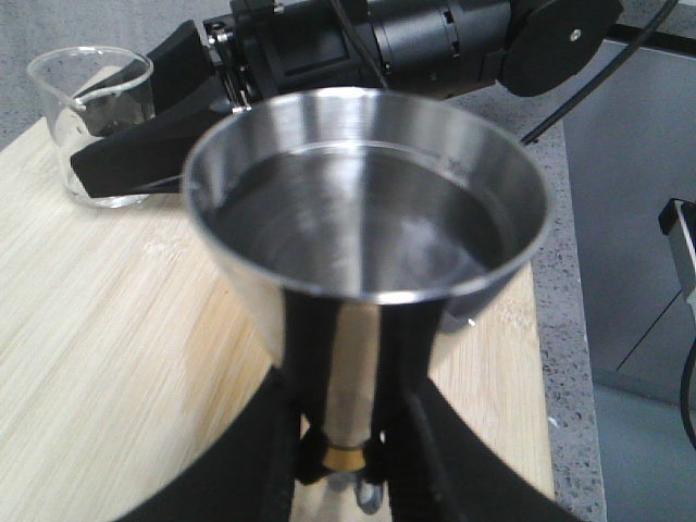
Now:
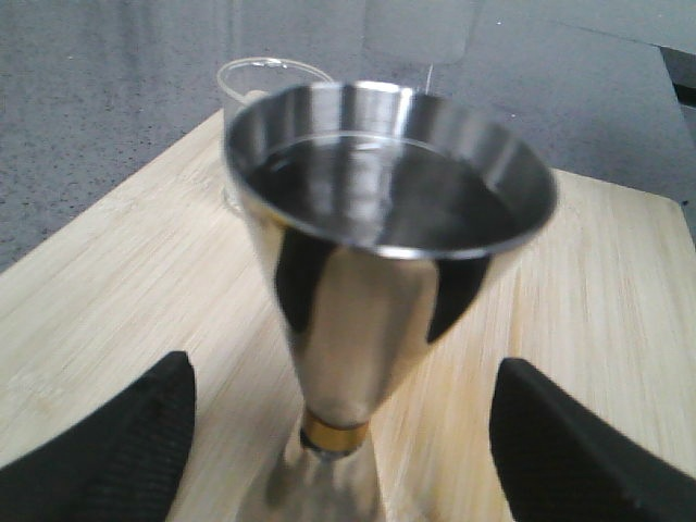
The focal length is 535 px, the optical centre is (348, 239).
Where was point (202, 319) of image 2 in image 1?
[37, 308]
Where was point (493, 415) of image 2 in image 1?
on the gripper
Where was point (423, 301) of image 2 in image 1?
moved
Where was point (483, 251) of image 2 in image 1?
moved
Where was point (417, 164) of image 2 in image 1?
moved
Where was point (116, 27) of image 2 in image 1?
out of view
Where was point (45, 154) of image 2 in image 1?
out of view
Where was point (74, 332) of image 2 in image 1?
out of view
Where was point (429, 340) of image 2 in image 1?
moved
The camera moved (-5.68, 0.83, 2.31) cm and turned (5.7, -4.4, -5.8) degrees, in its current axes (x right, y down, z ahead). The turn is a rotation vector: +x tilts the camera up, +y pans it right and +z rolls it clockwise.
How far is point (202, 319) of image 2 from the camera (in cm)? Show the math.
Match in image 1: (37, 308)
Lens distortion: small
Without the rotation = (37, 308) rotated by (-5.7, 4.4, 5.8) degrees = (78, 330)
Parallax in x = 78 - 202 = -124 px
Pixels from centre = 78 - 348 = -270 px
Depth = (focal length * move right - pixels from centre * move ahead) / parallax = (535 * (-5.68) - (-270) * 2.31) / (-124) = (-3038.8 - (-623.7)) / (-124) = -2415.1 / (-124) = 19.5 cm
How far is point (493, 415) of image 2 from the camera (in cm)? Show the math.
Match in image 1: it moves with the camera, so can't triangulate
Depth by eye ~ 11.5 cm
